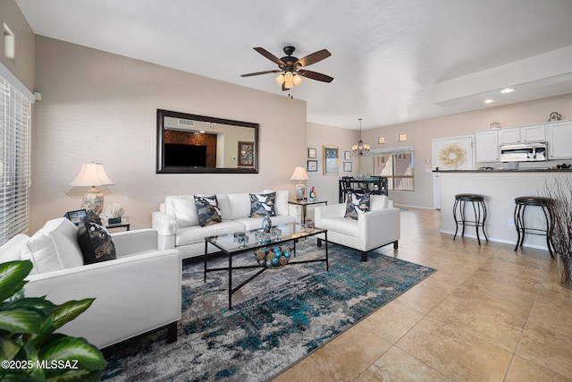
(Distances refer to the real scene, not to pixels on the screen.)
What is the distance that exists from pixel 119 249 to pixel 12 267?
1.63 meters

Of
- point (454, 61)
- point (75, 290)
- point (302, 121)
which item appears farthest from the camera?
point (302, 121)

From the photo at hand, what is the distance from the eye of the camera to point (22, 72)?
2531 mm

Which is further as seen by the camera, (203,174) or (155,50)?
(203,174)

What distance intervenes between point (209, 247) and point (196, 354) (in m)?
1.73

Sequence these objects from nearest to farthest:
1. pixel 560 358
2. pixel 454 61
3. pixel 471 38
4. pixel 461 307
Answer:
1. pixel 560 358
2. pixel 461 307
3. pixel 471 38
4. pixel 454 61

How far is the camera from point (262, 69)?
3828 mm

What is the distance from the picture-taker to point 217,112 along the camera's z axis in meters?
4.21

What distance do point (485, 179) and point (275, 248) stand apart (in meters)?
4.05

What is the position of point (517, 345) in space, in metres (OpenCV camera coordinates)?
(1.53, 1.02, 1.62)

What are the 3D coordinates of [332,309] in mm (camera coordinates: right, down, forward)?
(385, 986, 2053)

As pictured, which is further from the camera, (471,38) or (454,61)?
(454,61)

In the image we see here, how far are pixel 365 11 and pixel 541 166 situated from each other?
19.2ft

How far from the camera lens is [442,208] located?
4.81 m

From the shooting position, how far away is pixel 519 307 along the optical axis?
2.09 metres

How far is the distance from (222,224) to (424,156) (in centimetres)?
678

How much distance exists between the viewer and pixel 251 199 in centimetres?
403

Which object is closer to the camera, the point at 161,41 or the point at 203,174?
the point at 161,41

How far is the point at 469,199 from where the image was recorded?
4125 mm

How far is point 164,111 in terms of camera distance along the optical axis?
12.1 feet

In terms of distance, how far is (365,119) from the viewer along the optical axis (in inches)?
291

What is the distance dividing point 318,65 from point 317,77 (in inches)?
27.3

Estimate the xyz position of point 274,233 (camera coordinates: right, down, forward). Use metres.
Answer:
(-0.13, 0.49, 2.78)
